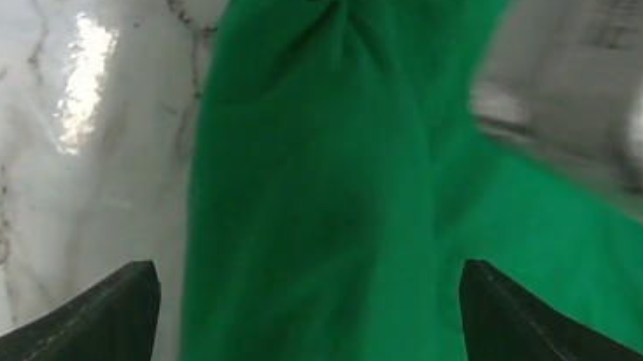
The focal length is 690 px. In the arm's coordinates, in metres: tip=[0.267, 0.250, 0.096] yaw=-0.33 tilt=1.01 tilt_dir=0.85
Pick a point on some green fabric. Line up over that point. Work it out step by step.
Green fabric: pixel (347, 191)
Going straight down, the gripper lands at: (242, 267)
Error right in the picture ≈ 0.027 m
Error up in the picture ≈ 0.020 m
Picture right, in the arm's axes = (cos(yaw), sin(yaw)) = (cos(-0.33), sin(-0.33)) = (0.946, -0.324)
Picture up, in the arm's axes = (-sin(yaw), cos(yaw)) = (0.324, 0.946)
Move = error right × picture right + error up × picture up = 0.027 × (0.946, -0.324) + 0.020 × (0.324, 0.946) = (0.032, 0.010) m
Target = tip + move = (0.267, 0.250) + (0.032, 0.010) = (0.299, 0.260) m
Distance to move = √(0.032² + 0.010²) = 0.034 m
Lined up before the move (within 0.02 m)? 0.034 ≥ 0.02, so no
